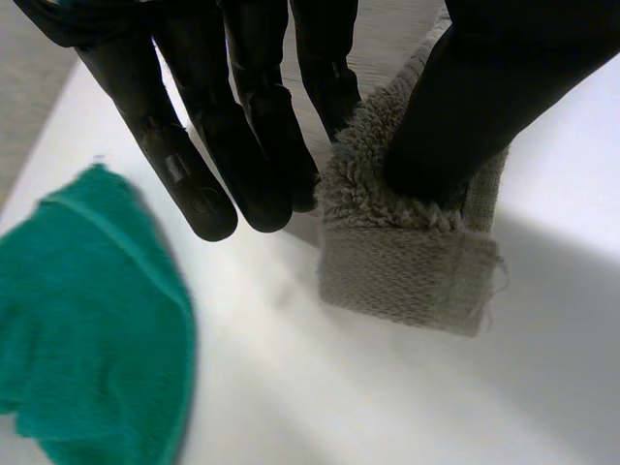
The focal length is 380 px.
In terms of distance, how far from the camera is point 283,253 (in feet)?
0.817

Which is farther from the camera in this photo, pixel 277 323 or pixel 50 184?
pixel 50 184

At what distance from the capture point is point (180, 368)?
0.835 feet

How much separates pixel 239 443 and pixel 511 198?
0.197m

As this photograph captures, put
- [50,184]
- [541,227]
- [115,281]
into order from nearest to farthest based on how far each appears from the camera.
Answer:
[541,227] → [115,281] → [50,184]

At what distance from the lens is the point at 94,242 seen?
0.972 feet

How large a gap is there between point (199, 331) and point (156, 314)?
0.043 m

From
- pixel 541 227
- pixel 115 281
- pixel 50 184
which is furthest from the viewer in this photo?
pixel 50 184

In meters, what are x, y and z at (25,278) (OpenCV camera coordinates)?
(-0.221, 0.033, 0.292)

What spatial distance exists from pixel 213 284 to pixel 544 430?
0.204 m

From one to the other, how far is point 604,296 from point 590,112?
0.276ft

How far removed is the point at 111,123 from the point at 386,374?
0.424 meters

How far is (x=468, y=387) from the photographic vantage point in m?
0.170

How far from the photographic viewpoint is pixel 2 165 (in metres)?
0.582

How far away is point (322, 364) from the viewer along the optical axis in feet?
0.681

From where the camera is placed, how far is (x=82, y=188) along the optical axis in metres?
0.313

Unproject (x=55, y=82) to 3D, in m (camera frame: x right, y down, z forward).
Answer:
(-0.392, -0.235, 0.579)

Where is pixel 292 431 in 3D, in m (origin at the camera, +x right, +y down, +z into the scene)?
(-0.010, 0.106, 0.205)

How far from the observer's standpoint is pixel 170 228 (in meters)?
0.319

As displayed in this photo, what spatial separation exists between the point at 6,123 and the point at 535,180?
694 mm

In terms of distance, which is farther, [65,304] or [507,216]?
[65,304]

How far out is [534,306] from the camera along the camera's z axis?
0.544 feet

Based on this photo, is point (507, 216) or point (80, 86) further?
point (80, 86)
